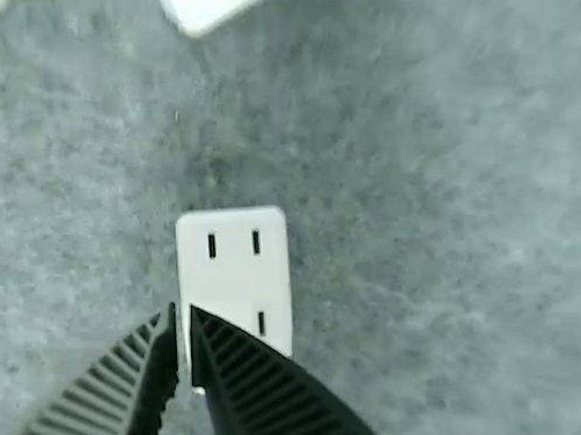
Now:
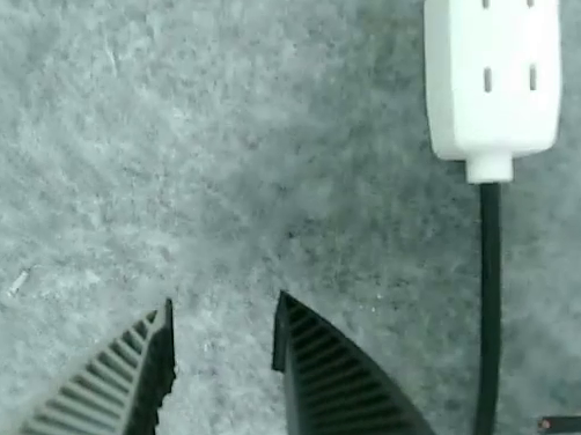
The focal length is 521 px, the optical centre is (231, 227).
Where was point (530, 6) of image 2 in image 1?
[255, 250]
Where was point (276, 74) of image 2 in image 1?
[30, 295]
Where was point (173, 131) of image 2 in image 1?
out of view
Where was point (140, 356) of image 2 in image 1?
on the gripper
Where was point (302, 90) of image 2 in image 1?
[59, 309]
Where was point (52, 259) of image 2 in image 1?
out of view
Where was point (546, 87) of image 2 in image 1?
[274, 327]
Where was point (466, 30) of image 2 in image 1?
[195, 276]
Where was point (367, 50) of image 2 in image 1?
[123, 266]
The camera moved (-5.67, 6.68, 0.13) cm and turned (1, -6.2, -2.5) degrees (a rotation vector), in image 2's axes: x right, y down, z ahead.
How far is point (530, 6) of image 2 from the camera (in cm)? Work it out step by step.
Same point in image 1: (255, 250)
Lens distortion: small
Corrected for the turn = (255, 250) rotated by (-1, 6.2, 2.5) degrees = (311, 262)
Shift in y = 262 - 6 = 256 px
Pixels from centre = 262 - 227 = 35 px
Depth = (focal length * move down - pixels from centre * move ahead) / shift = (521 * 6.68 - 35 * 0.13) / 256 = (3480.28 - 4.55) / 256 = 3475.73 / 256 = 13.6 cm
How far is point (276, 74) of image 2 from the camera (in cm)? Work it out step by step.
Same point in image 1: (30, 295)
Lens distortion: small
Corrected for the turn = (30, 295) rotated by (-1, 6.2, 2.5) degrees = (89, 294)
Shift in y = 294 - 74 = 220 px
Pixels from centre = 294 - 227 = 67 px
Depth = (focal length * move down - pixels from centre * move ahead) / shift = (521 * 6.68 - 67 * 0.13) / 220 = (3480.28 - 8.71) / 220 = 3471.57 / 220 = 15.8 cm
